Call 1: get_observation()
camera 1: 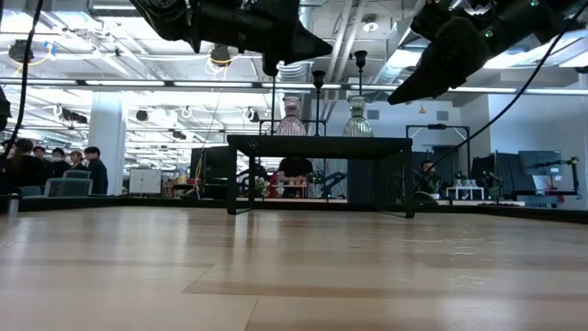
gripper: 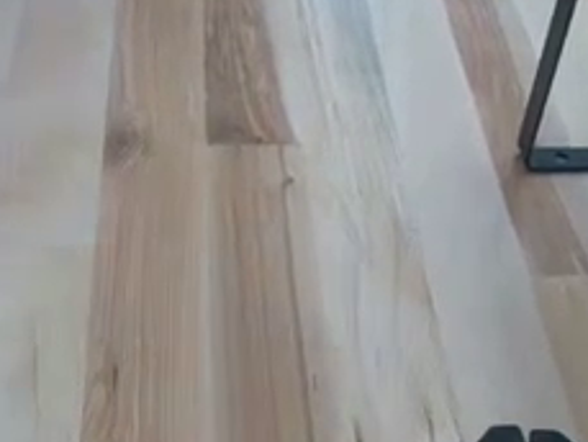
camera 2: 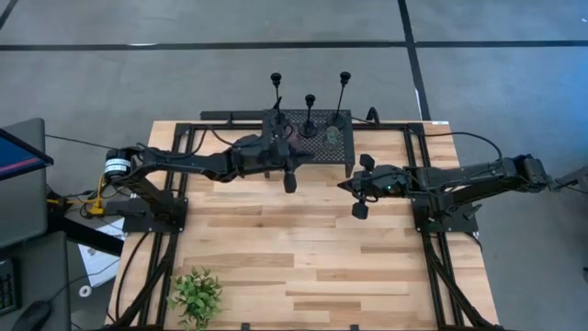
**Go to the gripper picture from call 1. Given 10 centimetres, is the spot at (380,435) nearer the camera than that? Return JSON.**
{"answer": false}

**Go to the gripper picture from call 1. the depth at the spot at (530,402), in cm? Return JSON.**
{"answer_cm": 30.0}

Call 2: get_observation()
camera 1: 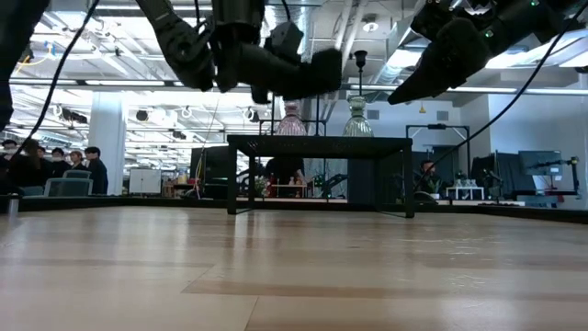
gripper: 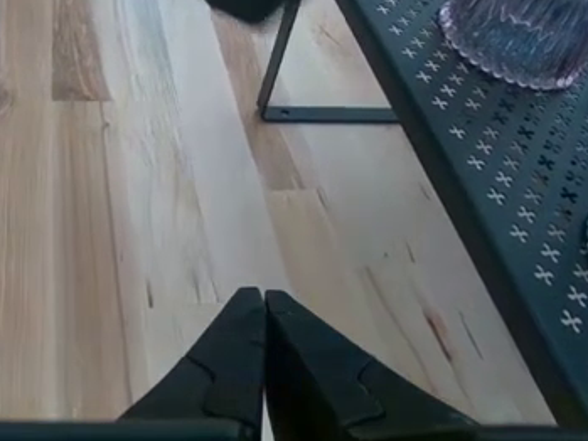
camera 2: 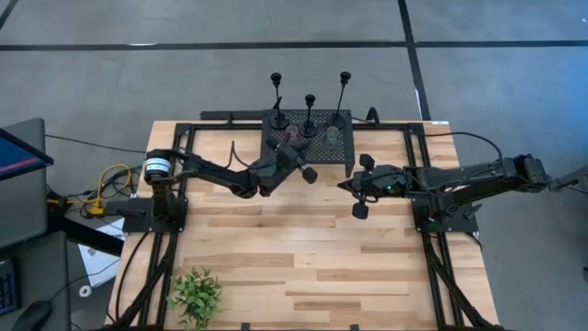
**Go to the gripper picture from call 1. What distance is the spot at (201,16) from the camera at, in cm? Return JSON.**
{"answer_cm": 45.8}

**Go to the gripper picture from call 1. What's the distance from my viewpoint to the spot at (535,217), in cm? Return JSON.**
{"answer_cm": 36.6}

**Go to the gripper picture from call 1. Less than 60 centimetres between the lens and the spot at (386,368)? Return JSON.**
{"answer": true}

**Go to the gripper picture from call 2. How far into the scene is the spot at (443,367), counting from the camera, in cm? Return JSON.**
{"answer_cm": 31.6}

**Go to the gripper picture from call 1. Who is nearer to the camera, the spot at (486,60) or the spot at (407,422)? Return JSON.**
{"answer": "spot at (407,422)"}

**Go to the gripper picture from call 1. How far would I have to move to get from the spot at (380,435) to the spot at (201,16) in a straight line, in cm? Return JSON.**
{"answer_cm": 25.6}

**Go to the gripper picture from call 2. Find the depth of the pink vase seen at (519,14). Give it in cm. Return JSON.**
{"answer_cm": 24.7}

